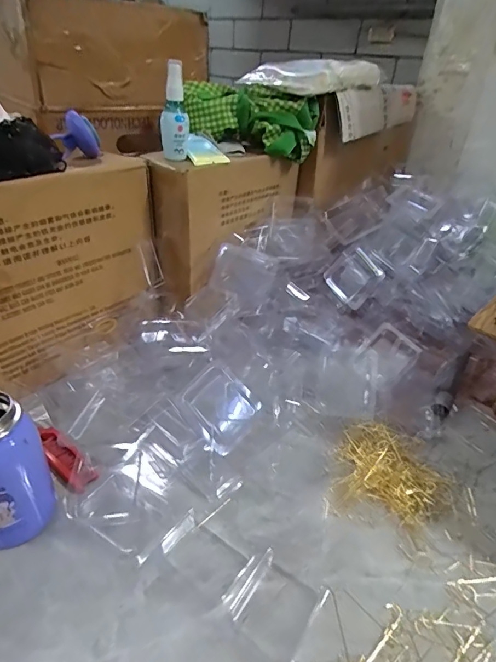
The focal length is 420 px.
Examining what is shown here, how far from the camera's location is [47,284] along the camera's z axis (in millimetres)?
536

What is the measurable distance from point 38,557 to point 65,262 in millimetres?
340

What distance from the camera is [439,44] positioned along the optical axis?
0.859m

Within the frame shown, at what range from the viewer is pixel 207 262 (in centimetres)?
66.3

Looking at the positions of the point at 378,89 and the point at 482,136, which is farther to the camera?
the point at 482,136

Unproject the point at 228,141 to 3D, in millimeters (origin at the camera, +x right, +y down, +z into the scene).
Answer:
(-33, -319, 709)

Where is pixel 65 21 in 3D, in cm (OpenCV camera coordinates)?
(-27.5, -46.6, 63.3)

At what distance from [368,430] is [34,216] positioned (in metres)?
0.477

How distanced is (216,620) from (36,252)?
439 mm

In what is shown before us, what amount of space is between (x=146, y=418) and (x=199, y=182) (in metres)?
0.330

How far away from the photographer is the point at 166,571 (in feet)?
1.277

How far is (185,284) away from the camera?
64.6 cm

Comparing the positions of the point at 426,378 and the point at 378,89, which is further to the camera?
the point at 378,89

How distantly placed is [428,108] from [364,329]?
1.917 feet

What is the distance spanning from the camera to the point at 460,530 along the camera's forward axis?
439mm

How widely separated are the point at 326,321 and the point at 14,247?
0.448 m

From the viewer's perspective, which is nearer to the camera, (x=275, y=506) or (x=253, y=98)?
(x=275, y=506)

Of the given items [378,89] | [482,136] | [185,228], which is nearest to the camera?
[185,228]

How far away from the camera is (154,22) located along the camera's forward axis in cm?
69.5

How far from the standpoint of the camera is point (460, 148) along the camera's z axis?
0.897 m

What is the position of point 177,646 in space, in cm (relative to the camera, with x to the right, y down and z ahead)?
(-5.7, 25.4, 33.8)

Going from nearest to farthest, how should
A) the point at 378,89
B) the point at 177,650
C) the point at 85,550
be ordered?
the point at 177,650 < the point at 85,550 < the point at 378,89

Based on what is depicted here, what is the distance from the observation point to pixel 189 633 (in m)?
0.346
